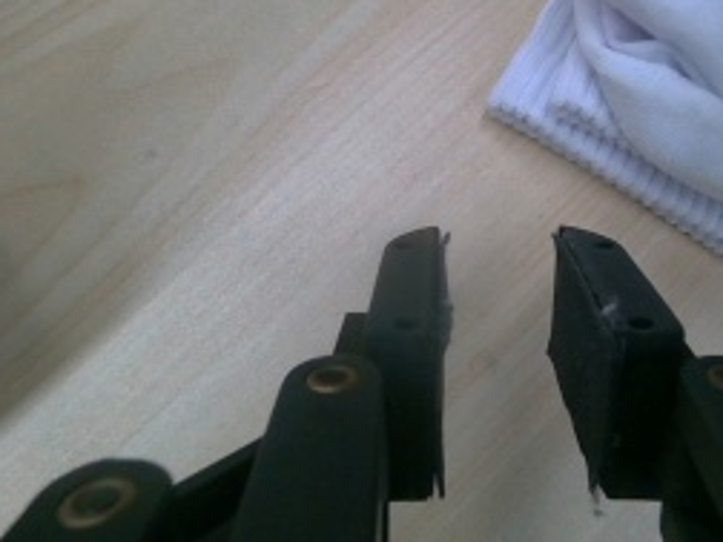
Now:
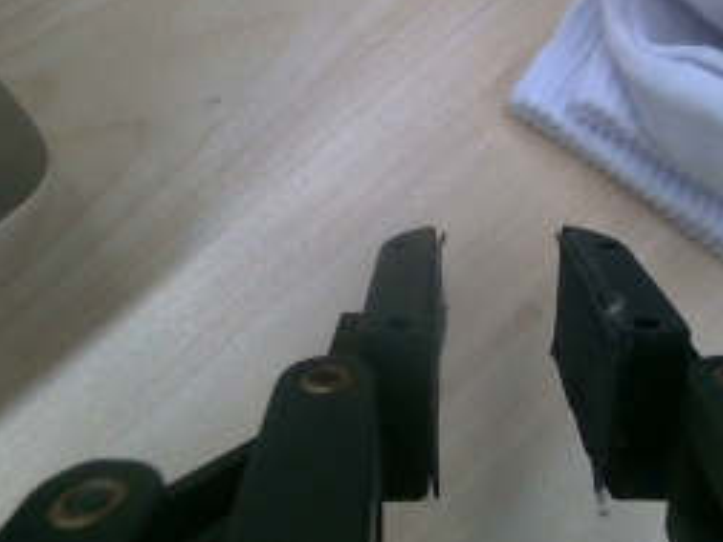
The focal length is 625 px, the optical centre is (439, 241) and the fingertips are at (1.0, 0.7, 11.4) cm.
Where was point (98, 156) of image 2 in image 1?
[31, 216]
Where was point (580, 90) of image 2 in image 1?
[558, 90]
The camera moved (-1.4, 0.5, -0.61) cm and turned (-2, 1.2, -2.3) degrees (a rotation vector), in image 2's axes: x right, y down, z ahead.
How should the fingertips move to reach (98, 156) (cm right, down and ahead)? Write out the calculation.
Same point in image 1: (31, 216)
Lens distortion: small
With the camera's turn undone = (31, 216) rotated by (2, -1.2, 2.3) degrees = (13, 177)
Disparity in x = 13 − 98 = -85 px
Pixels from centre = 13 − 439 = -426 px
Depth = (focal length × move right − pixels from centre × move ahead) / disparity = (625 × (-1.4) − (-426) × (-0.61)) / (-85) = (-875 − 259.86) / (-85) = -1134.86 / (-85) = 13.4 cm
Right of the camera = (x − centre x) × depth / focal length = (98 − 439) × 13.4 / 625 = -7.3 cm
Down from the camera = (y − centre y) × depth / focal length = (156 − 241) × 13.4 / 625 = -1.8 cm
From the fingertips = (right, down, depth) − fingertips = (-7.3, -1.8, 13.4) − (1.0, 0.7, 11.4) = (-8.3, -2.5, 2.0) cm
Is that point where the fingertips would close? no
